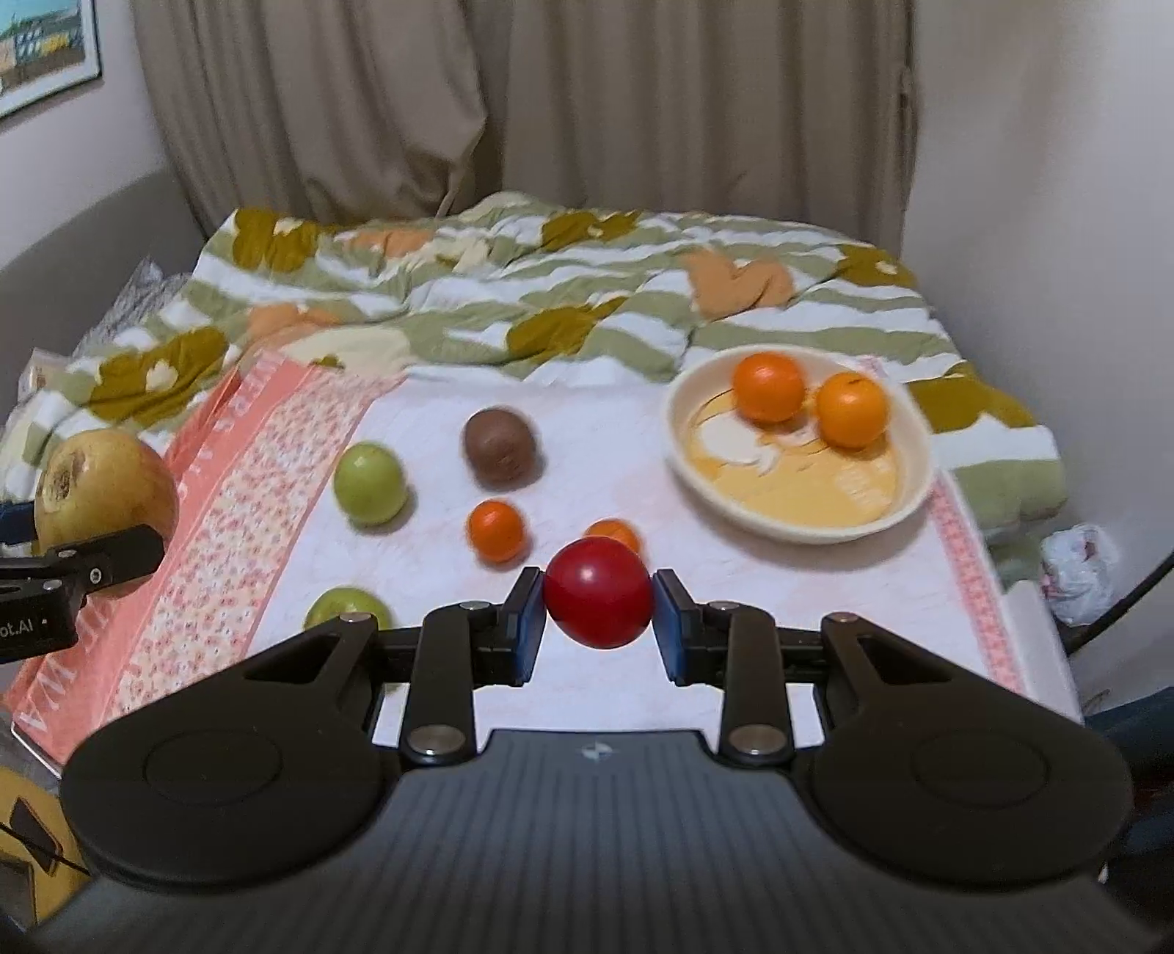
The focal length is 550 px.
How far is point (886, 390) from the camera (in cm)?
38.5
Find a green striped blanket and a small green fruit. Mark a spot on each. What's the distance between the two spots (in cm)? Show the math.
Green striped blanket: at (523, 289), depth: about 99.9 cm
Small green fruit: at (368, 475), depth: about 33.5 cm
Gap across the image: about 32.2 cm
Depth gap = 99.9 - 33.5 = 66.4 cm
Distance = sqrt(gap across the image^2 + depth gap^2) = sqrt(32.2^2 + 66.4^2) = 73.8 cm
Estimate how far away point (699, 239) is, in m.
1.074
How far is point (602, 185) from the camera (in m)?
1.390
